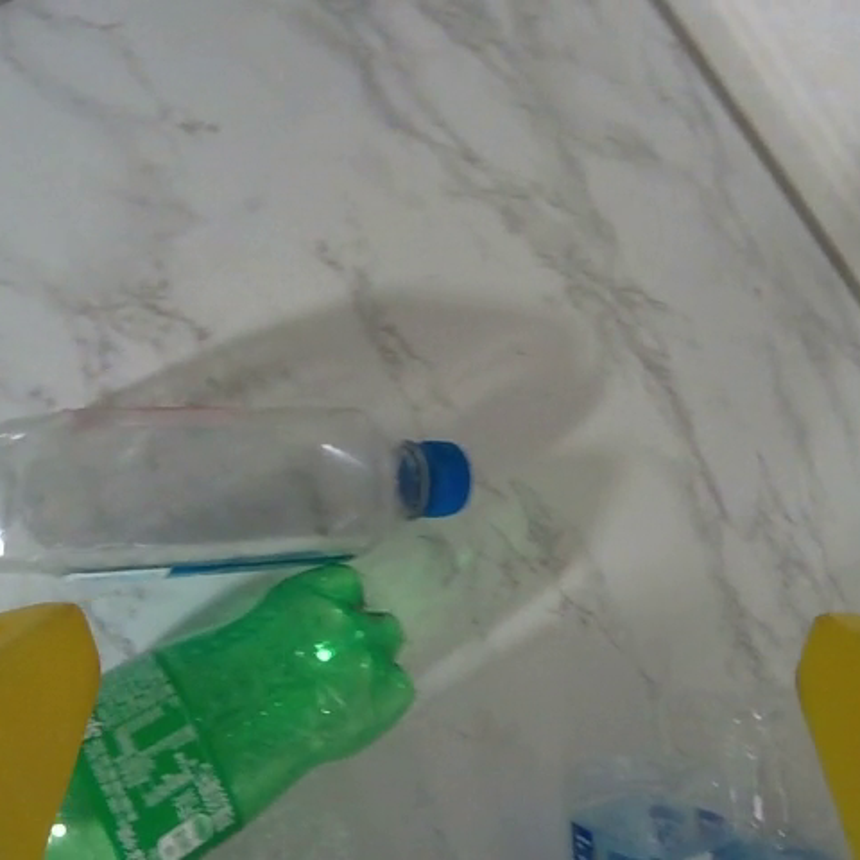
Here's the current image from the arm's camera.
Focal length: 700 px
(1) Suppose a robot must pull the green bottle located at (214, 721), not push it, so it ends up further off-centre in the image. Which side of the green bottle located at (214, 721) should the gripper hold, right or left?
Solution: left
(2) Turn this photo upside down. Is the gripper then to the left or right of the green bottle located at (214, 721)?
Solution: left
